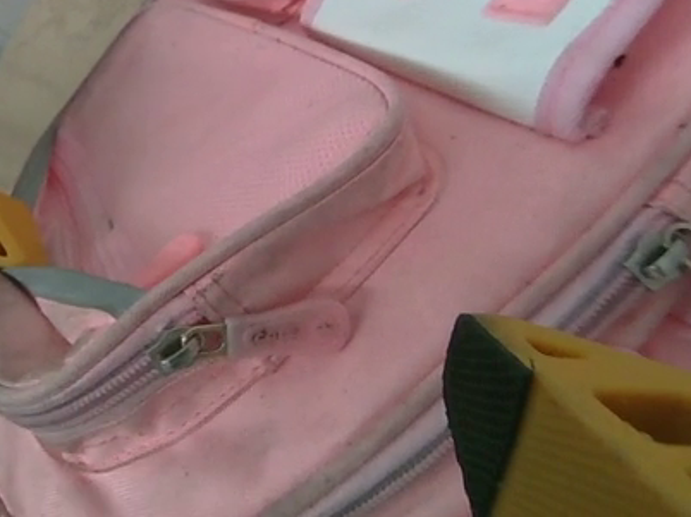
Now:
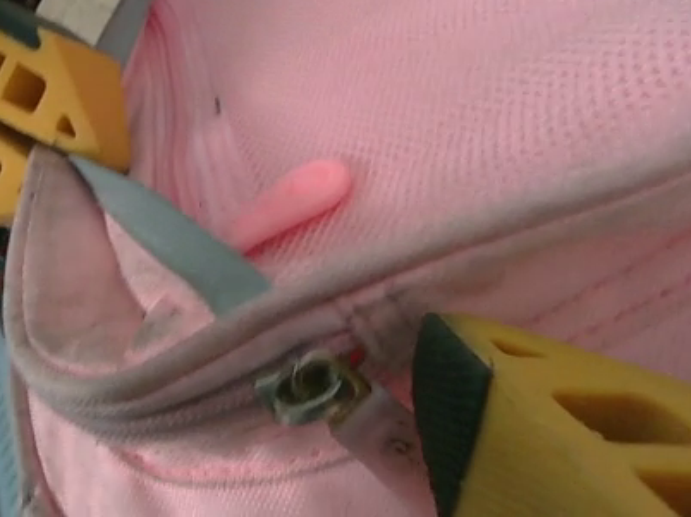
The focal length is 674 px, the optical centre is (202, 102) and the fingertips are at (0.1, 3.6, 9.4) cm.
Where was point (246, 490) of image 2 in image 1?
[157, 454]
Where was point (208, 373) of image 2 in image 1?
[118, 353]
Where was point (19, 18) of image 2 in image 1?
out of view
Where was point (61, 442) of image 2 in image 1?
[18, 471]
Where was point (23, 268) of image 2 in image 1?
out of view
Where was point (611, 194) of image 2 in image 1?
[334, 185]
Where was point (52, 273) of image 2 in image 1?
[6, 340]
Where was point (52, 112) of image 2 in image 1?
out of view
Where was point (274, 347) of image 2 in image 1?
[155, 327]
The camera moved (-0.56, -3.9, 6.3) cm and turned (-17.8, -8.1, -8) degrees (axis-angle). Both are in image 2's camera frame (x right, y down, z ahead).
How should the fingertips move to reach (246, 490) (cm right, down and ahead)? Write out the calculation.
Same point in image 1: (157, 454)
Lens distortion: small
Without the rotation = (157, 454) rotated by (17.8, 8.1, 8) degrees = (223, 216)
Parallax in y = 216 - 490 = -274 px
Pixels from centre = 216 - 102 = 114 px
Depth = (focal length * move down - pixels from centre * move ahead) / parallax = (674 * (-3.9) - 114 * 6.3) / (-274) = (-2628.6 - 718.2) / (-274) = -3346.8 / (-274) = 12.2 cm
Right of the camera = (x - centre x) * depth / focal length = (246 - 202) * 12.2 / 674 = 0.8 cm
Down from the camera = (y - centre y) * depth / focal length = (490 - 102) * 12.2 / 674 = 7.0 cm
Offset = (right, down, depth) - fingertips = (0.8, 7.0, 12.2) - (0.1, 3.6, 9.4) = (0.7, 3.4, 2.8) cm
Would closing now pinch that exact spot? no
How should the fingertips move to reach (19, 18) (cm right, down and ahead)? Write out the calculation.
Same point in image 1: out of view, so can't triangulate
Estimated depth ~ 16.2 cm
Right of the camera = (x - centre x) * depth / focal length = (19 - 202) * 16.2 / 674 = -4.4 cm
Down from the camera = (y - centre y) * depth / focal length = (18 - 102) * 16.2 / 674 = -2.0 cm
Offset = (right, down, depth) - fingertips = (-4.4, -2.0, 16.2) - (0.1, 3.6, 9.4) = (-4.5, -5.6, 6.8) cm
Would closing now pinch that exact spot? no
